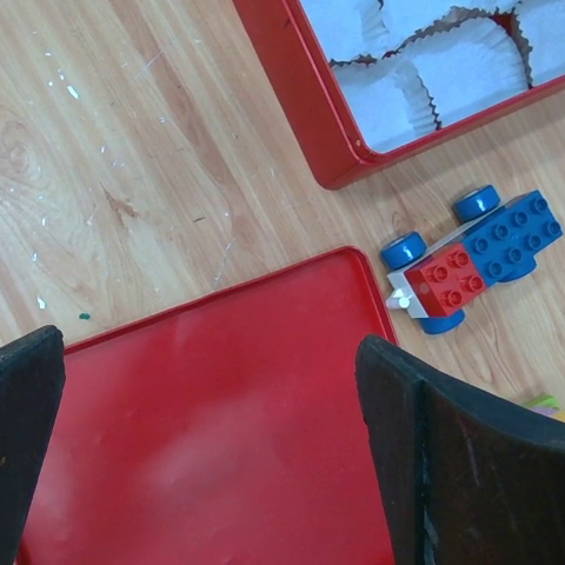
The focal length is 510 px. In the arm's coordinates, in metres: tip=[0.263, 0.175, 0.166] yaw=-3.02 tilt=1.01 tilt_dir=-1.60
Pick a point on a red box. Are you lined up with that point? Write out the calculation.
Red box: pixel (343, 161)
Where the gripper would land if it went straight down: (161, 338)
Gap right in the image ≈ 0.098 m
Gap up in the image ≈ 0.100 m
Image right, in the arm's axes = (cos(yaw), sin(yaw)) = (cos(-3.02), sin(-3.02)) = (-0.993, -0.121)
Image up, in the arm's axes = (-sin(yaw), cos(yaw)) = (0.121, -0.993)
Move = gap right × image right + gap up × image up = 0.098 × (-0.993, -0.121) + 0.100 × (0.121, -0.993) = (-0.085, -0.111) m
Target = tip + move = (0.263, 0.175) + (-0.085, -0.111) = (0.178, 0.064) m
Length of the move = √((-0.085)² + (-0.111)²) = 0.140 m
Lined up (within 0.02 m)? 0.140 ≥ 0.02, so no
